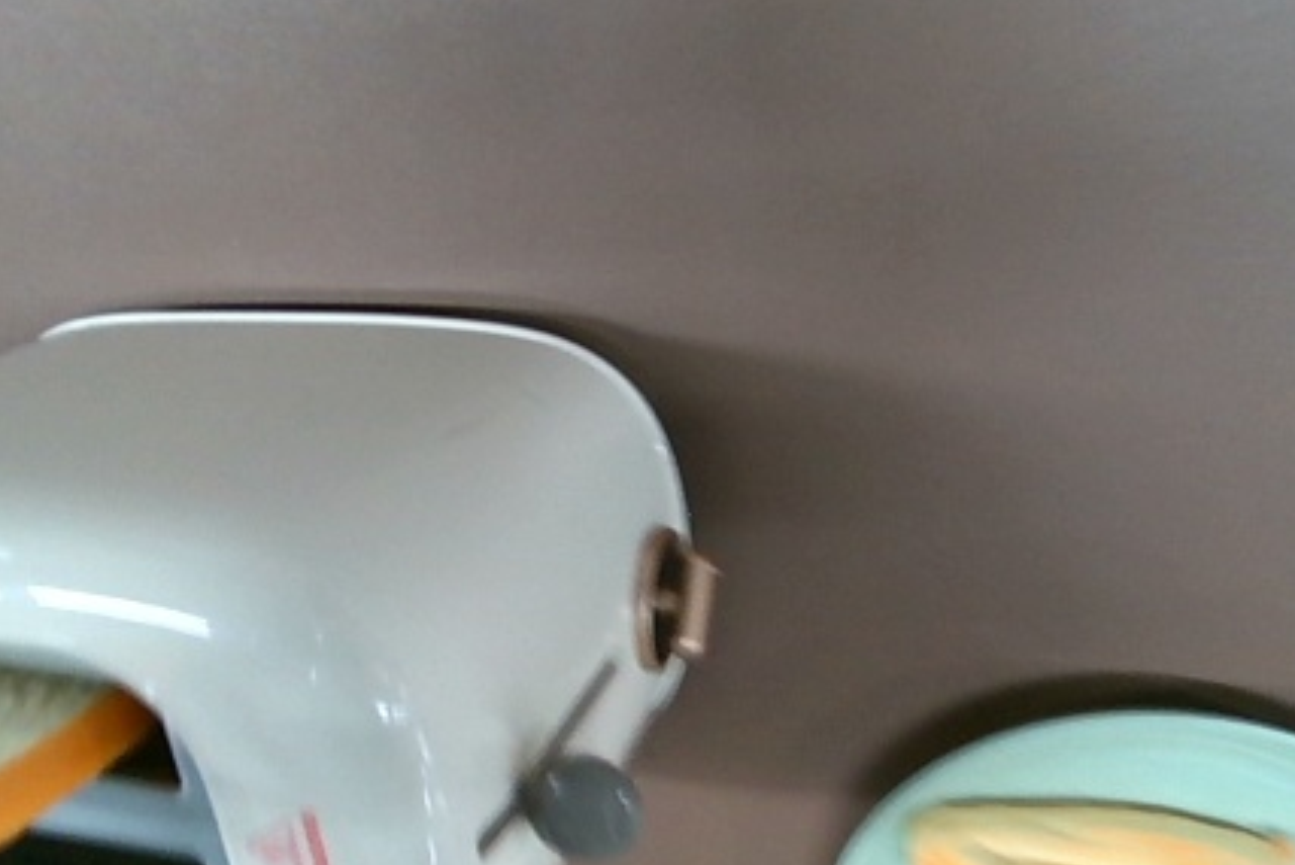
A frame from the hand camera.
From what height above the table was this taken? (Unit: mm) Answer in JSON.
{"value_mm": 312}
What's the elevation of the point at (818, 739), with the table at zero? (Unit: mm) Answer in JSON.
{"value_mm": 0}
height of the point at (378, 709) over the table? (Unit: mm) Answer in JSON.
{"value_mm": 160}
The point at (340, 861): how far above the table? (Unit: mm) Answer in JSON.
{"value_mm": 163}
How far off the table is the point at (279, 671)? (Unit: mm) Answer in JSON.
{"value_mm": 161}
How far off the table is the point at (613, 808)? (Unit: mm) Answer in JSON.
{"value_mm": 138}
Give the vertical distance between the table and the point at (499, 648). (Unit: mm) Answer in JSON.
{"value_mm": 135}
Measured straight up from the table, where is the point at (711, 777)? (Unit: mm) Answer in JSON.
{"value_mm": 0}
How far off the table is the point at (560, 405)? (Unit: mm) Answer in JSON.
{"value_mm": 51}
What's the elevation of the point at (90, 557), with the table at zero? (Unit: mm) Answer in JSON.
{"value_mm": 155}
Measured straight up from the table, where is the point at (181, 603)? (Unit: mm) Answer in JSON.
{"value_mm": 158}
